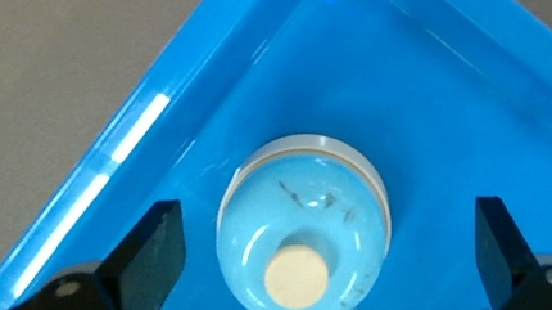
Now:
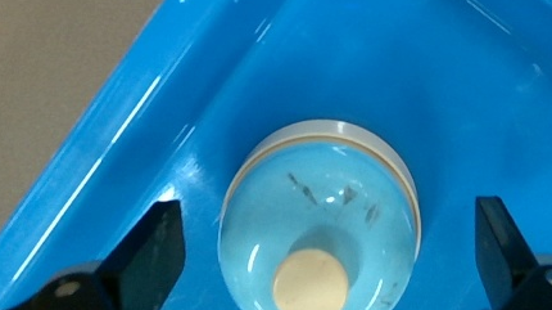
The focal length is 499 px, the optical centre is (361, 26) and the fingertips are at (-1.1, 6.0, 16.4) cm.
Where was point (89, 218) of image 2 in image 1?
[102, 219]
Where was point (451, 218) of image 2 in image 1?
[417, 218]
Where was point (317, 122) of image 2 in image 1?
[303, 137]
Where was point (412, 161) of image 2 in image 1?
[384, 170]
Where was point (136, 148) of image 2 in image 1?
[147, 158]
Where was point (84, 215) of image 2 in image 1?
[99, 217]
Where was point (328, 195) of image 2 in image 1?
[312, 200]
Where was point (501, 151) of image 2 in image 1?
[459, 160]
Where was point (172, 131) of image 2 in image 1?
[176, 145]
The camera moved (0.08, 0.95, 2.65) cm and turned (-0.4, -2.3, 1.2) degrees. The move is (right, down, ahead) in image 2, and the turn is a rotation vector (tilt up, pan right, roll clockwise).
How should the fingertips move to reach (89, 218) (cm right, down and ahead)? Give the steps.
Match in image 1: (102, 219)
Lens distortion: small
Without the rotation = (102, 219) rotated by (0.4, 2.3, -1.2) degrees = (132, 216)
Parallax in x = 132 − 89 = 43 px
Pixels from centre = 132 − 361 = -229 px
Depth = (focal length × move right − pixels from centre × move ahead) ÷ parallax = (499 × 0.08 − (-229) × 2.65) ÷ 43 = (39.92 − (-606.85)) ÷ 43 = 646.77 ÷ 43 = 15.0 cm
Right of the camera = (x − centre x) × depth ÷ focal length = (89 − 361) × 15.0 ÷ 499 = -8.2 cm
Down from the camera = (y − centre y) × depth ÷ focal length = (218 − 26) × 15.0 ÷ 499 = 5.8 cm
From the fingertips = (right, down, depth) − fingertips = (-8.2, 5.8, 15.0) − (-1.1, 6.0, 16.4) = (-7.1, -0.2, -1.4) cm
Between the fingers? no
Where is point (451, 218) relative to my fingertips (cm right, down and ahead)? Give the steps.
Match in image 1: (417, 218)
Lens distortion: small, but the point shifts too little to triangulate reliably
Estimated depth ≈ 17.0 cm
Right of the camera = (x − centre x) × depth ÷ focal length = (451 − 361) × 17.0 ÷ 499 = 3.1 cm
Down from the camera = (y − centre y) × depth ÷ focal length = (218 − 26) × 17.0 ÷ 499 = 6.5 cm
From the fingertips = (right, down, depth) − fingertips = (3.1, 6.5, 17.0) − (-1.1, 6.0, 16.4) = (4.2, 0.5, 0.6) cm
Between the fingers? maybe
